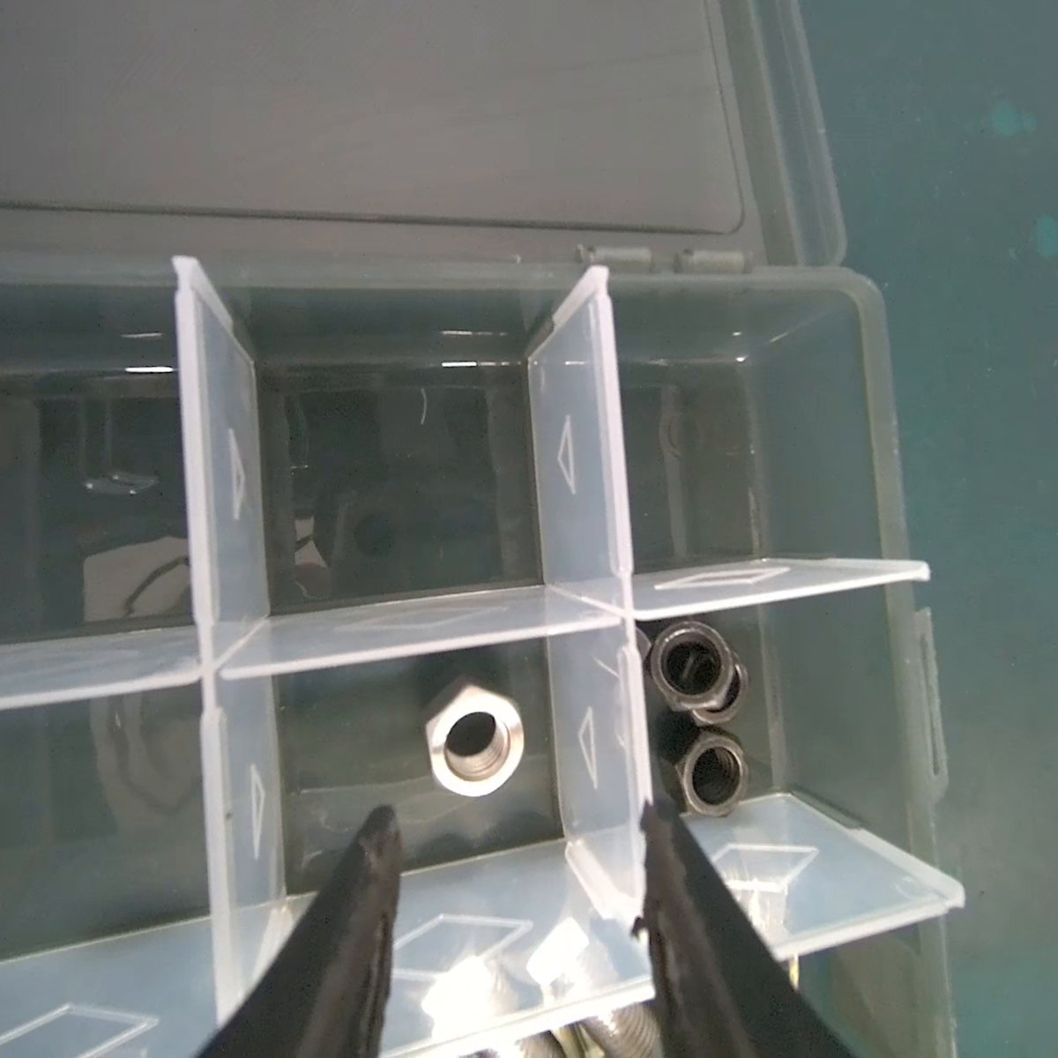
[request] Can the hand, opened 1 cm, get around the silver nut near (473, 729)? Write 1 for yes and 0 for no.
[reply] 0
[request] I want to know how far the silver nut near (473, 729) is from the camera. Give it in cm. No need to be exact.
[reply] 15 cm
